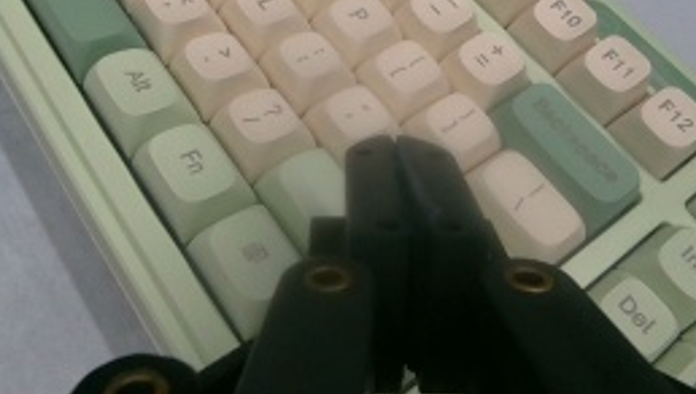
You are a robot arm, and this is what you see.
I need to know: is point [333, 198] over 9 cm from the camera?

yes

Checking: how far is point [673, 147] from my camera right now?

approximately 13.7 cm

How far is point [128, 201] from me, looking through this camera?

approximately 12.0 cm

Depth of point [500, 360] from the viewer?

approximately 6.9 cm

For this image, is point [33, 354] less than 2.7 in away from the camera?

no

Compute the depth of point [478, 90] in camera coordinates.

approximately 14.1 cm

